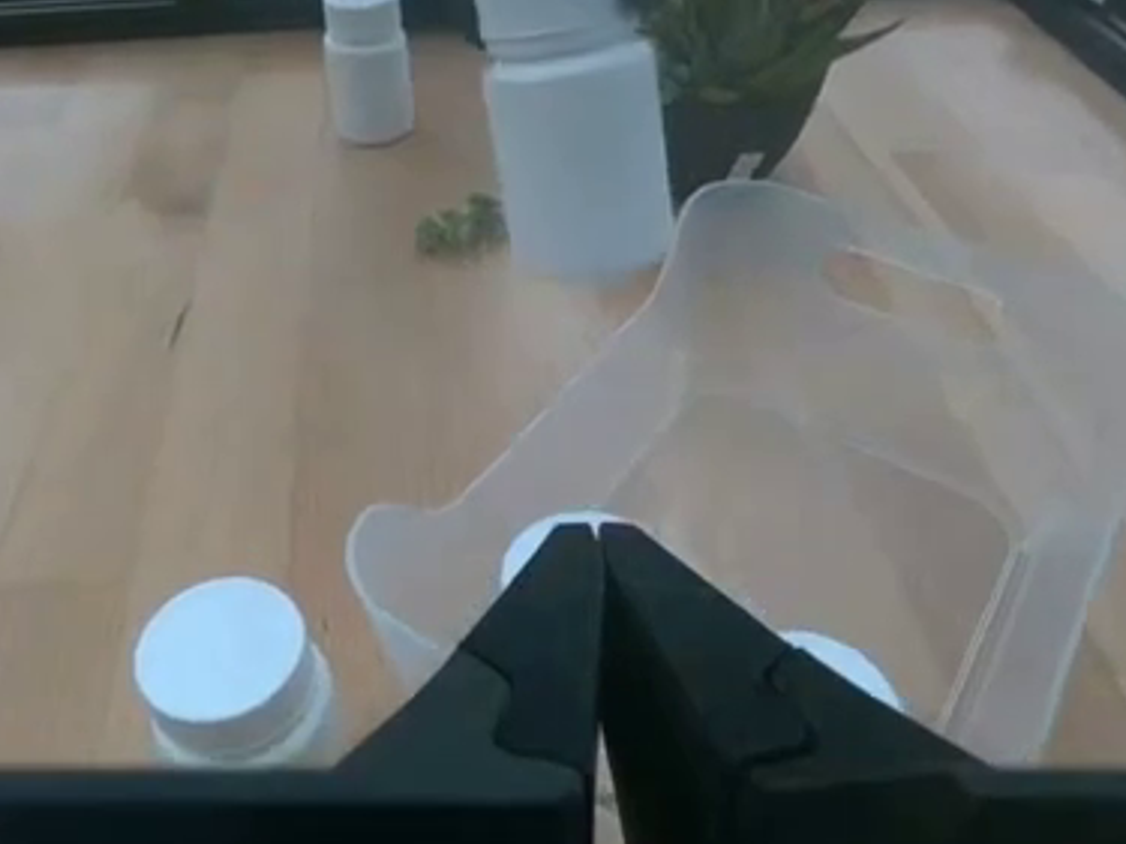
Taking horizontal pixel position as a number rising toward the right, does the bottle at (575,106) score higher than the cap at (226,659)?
yes
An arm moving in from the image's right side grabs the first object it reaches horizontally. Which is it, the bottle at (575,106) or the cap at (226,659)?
the bottle
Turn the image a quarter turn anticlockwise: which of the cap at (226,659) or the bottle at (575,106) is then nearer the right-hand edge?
the cap
